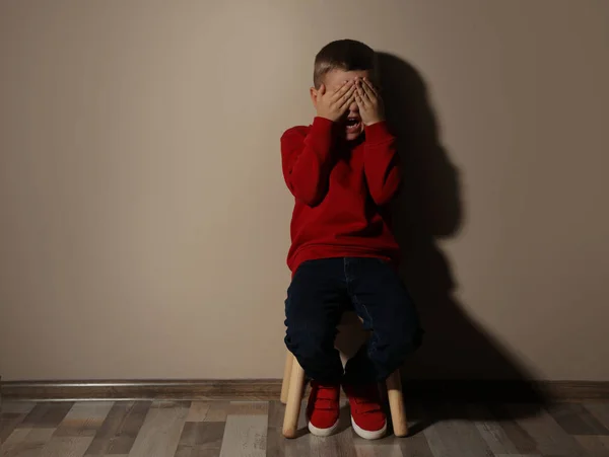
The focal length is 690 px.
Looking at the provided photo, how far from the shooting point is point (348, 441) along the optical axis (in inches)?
54.4

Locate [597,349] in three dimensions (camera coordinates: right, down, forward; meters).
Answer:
(0.68, 0.28, 1.59)

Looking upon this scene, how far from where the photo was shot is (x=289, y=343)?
52.6 inches

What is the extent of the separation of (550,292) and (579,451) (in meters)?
0.37

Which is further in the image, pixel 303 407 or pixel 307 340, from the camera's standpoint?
pixel 303 407

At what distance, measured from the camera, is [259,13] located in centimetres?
145

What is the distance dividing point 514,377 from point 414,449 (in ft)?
1.27

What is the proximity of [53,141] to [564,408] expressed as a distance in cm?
128

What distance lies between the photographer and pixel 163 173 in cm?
151

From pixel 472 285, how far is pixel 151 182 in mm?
757

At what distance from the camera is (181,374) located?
1.59 metres

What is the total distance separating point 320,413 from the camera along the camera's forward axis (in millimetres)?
1398

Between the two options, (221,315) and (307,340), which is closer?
(307,340)

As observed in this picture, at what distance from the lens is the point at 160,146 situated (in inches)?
58.8

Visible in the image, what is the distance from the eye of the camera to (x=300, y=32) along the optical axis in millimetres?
1454

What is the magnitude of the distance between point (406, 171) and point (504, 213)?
0.24 m

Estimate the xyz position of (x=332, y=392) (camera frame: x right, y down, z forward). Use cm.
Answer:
(6, 34, 140)

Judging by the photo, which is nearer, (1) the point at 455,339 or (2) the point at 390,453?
(2) the point at 390,453

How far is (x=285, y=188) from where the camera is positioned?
1.52m

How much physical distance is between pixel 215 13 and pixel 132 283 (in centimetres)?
62

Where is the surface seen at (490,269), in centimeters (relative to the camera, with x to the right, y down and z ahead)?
(42, 9, 156)
